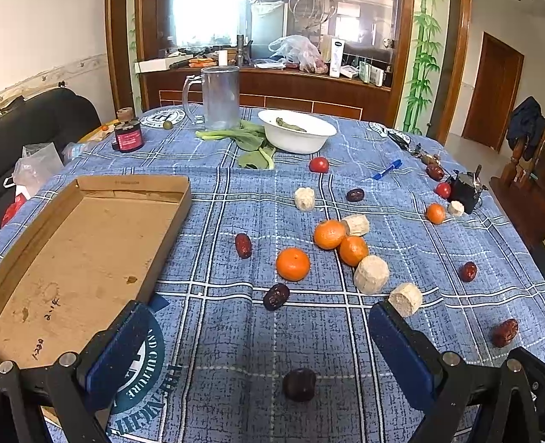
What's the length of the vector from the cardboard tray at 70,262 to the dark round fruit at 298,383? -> 27.7 cm
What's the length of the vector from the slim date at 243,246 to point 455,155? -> 354.5 cm
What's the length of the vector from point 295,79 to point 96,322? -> 101.1 cm
